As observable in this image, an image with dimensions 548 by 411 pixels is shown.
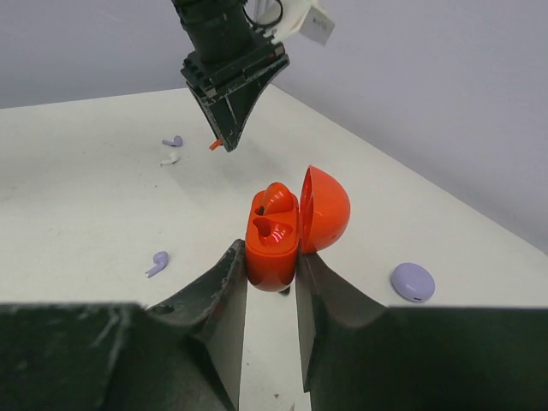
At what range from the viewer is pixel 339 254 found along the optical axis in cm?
41.7

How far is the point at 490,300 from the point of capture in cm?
40.4

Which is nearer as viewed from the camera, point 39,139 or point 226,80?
point 226,80

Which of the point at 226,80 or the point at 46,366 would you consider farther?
the point at 226,80

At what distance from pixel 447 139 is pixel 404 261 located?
0.278 m

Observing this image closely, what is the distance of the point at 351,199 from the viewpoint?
514 mm

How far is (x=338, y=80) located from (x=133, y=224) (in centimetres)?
53.1

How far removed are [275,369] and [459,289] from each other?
259 mm

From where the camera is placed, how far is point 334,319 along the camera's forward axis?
0.211ft

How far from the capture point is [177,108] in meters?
0.642

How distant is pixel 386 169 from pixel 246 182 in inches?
10.77

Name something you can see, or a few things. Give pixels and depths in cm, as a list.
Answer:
- open red charging case (274, 241): 12.3 cm

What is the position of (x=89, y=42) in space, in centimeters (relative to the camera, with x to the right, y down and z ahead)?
(-35.7, -31.7, 63.2)

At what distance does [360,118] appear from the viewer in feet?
2.306

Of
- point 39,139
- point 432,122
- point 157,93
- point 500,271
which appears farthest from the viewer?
point 157,93

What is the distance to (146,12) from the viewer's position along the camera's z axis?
66.6cm

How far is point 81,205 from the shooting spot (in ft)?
1.312

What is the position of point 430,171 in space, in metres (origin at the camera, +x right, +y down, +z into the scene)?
(0.291, -0.068, 0.623)
